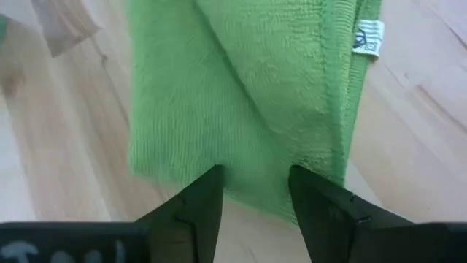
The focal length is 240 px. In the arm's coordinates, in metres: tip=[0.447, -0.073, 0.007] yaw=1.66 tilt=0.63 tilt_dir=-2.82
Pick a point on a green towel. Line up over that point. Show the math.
Green towel: pixel (250, 70)
Where the gripper would land: (256, 172)
Gap right in the image ≈ 0.000 m
Gap up in the image ≈ 0.041 m
Image right, in the arm's axes = (cos(yaw), sin(yaw)) = (cos(1.66), sin(1.66)) = (-0.089, 0.996)
Image up, in the arm's axes = (-sin(yaw), cos(yaw)) = (-0.996, -0.089)
Move = gap right × image right + gap up × image up = 0.000 × (-0.089, 0.996) + 0.041 × (-0.996, -0.089) = (-0.041, -0.004) m
Goal = tip + move = (0.447, -0.073) + (-0.041, -0.004) = (0.406, -0.077) m
Length of the move = √((-0.041)² + (-0.004)²) = 0.041 m
Lined up to begin with (within 0.02 m)? 0.041 ≥ 0.02, so no
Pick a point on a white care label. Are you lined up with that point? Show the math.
White care label: pixel (370, 31)
Where the gripper would land: (256, 172)
Gap right in the image ≈ 0.064 m
Gap up in the image ≈ 0.080 m
Image right, in the arm's axes = (cos(yaw), sin(yaw)) = (cos(1.66), sin(1.66)) = (-0.089, 0.996)
Image up, in the arm's axes = (-sin(yaw), cos(yaw)) = (-0.996, -0.089)
Move = gap right × image right + gap up × image up = 0.064 × (-0.089, 0.996) + 0.080 × (-0.996, -0.089) = (-0.085, 0.057) m
Goal = tip + move = (0.447, -0.073) + (-0.085, 0.057) = (0.362, -0.016) m
Length of the move = √((-0.085)² + 0.057²) = 0.102 m
Lined up (within 0.02 m)? 0.102 ≥ 0.02, so no
